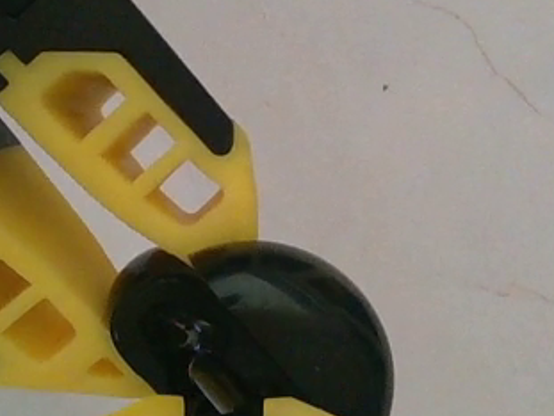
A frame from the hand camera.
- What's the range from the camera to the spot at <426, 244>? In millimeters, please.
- It's about 340 millimeters away.
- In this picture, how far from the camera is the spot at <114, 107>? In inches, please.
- It's 4.6 inches away.
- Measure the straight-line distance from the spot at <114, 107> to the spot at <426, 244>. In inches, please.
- That's roughly 9.7 inches.
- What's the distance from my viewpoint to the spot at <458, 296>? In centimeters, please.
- Estimated at 33.5 centimeters.
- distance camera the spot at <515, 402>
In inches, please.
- That's 12.7 inches.
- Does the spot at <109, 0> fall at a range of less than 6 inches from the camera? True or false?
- true
